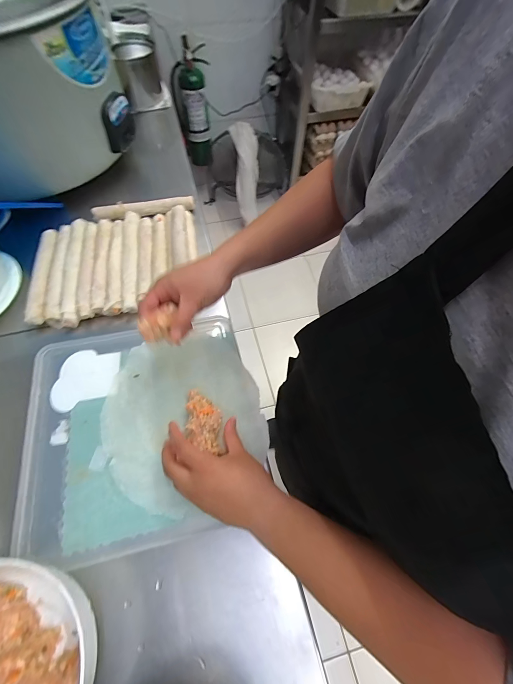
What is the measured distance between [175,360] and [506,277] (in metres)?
0.396

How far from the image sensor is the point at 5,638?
289 mm

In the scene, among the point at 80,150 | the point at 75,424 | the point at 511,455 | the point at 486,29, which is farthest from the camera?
the point at 80,150

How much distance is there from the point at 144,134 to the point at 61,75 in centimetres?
30.7

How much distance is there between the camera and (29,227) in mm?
549

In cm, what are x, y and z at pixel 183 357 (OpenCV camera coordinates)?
(-11.1, 2.4, 45.6)

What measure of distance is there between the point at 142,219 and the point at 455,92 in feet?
1.766

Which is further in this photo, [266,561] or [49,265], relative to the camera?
[49,265]

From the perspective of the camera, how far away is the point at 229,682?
295mm

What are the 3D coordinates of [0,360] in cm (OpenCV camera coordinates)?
(-40.7, 2.9, 47.7)

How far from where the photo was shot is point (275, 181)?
5.921 feet

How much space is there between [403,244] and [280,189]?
1.875 metres

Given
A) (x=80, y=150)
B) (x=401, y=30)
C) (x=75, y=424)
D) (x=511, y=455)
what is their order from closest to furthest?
(x=511, y=455), (x=75, y=424), (x=80, y=150), (x=401, y=30)

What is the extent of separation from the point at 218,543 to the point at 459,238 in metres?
0.378

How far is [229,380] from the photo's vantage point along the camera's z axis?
44.4 cm

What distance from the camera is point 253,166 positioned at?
162.7 centimetres

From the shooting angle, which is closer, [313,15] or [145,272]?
[145,272]

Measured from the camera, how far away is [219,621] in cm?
31.7

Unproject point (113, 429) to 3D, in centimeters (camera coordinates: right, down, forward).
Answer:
(-19.5, 11.9, 41.0)

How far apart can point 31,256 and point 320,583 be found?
0.652 m

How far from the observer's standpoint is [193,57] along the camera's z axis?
1.429 meters

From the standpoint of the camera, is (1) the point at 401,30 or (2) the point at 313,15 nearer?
(2) the point at 313,15

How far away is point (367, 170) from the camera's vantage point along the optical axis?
294 mm
